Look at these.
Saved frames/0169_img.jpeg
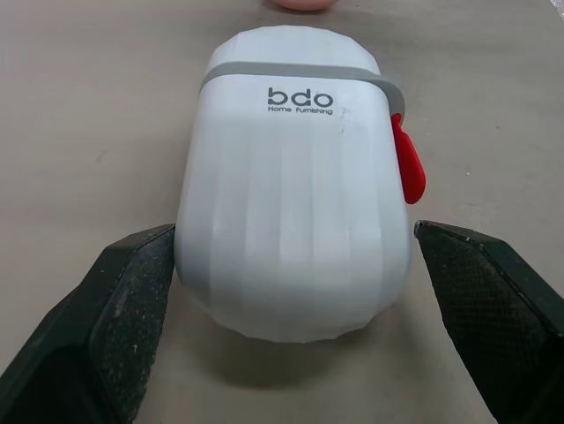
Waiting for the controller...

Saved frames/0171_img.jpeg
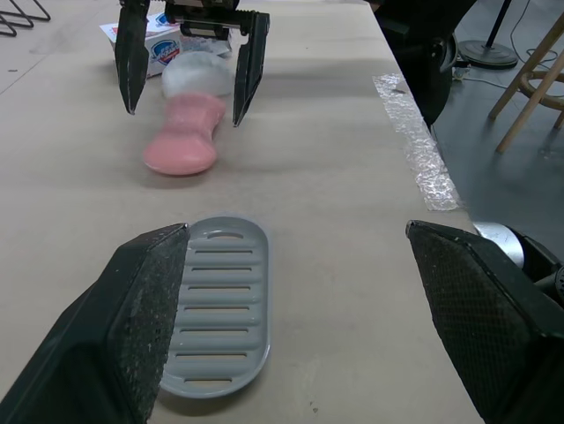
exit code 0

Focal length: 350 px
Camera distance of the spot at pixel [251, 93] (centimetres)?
23 cm
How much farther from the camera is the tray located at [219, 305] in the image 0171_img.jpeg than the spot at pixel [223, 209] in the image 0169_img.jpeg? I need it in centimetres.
9 cm
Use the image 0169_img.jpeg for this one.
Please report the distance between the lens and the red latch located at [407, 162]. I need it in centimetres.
11 cm
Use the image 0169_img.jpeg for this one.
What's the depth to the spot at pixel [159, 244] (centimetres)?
9 cm
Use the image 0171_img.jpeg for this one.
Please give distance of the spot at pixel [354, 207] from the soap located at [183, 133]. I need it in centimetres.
13 cm
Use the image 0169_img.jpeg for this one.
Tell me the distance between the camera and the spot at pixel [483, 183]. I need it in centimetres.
14 cm
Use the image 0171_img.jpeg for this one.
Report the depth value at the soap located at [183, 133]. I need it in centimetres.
24 cm
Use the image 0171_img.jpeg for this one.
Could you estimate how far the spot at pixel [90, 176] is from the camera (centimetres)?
24 cm
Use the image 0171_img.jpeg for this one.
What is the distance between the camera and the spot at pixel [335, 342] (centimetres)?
16 cm
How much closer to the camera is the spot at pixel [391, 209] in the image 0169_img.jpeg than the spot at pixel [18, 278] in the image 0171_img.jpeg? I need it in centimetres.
10 cm
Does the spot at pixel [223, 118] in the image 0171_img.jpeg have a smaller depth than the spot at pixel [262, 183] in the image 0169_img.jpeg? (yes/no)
no
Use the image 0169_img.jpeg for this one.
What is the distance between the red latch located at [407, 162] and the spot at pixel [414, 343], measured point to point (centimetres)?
6 cm
